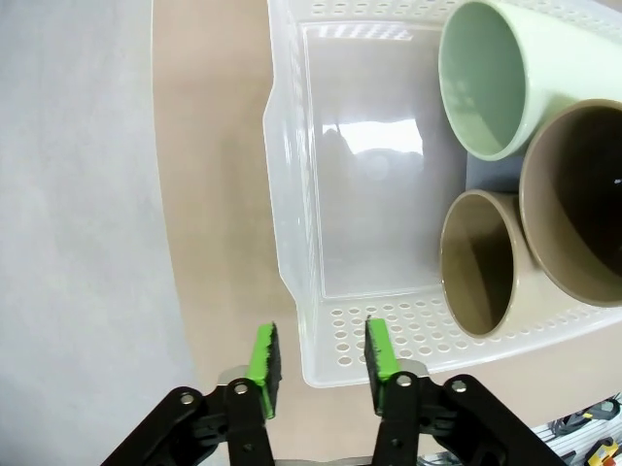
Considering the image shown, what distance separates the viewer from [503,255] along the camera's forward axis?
222 millimetres

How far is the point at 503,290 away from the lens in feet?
0.72

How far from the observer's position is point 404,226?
0.764 feet

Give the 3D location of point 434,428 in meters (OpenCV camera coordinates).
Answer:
(0.039, 0.060, 0.095)

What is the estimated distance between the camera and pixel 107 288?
1155mm

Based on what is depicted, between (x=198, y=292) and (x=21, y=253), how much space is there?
1.39m

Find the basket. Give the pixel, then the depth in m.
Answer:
[292,194], 0.150 m

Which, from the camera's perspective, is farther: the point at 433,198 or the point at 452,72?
the point at 433,198

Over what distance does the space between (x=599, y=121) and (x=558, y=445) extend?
0.86 meters

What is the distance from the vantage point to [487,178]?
213 millimetres

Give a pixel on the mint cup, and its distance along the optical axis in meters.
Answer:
[486, 78], 0.181 meters

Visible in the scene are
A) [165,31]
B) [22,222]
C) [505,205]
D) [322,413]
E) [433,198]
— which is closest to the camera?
[505,205]

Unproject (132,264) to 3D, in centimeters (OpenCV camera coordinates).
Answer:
(-62.4, 9.3, 112.6)

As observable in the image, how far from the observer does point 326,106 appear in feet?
0.67

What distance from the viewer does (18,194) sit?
3.341ft

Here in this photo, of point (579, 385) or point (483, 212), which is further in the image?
point (579, 385)

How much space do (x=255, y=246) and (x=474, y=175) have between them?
15.5 cm

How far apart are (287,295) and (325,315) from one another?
0.03 metres

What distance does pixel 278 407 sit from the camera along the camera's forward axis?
283 mm
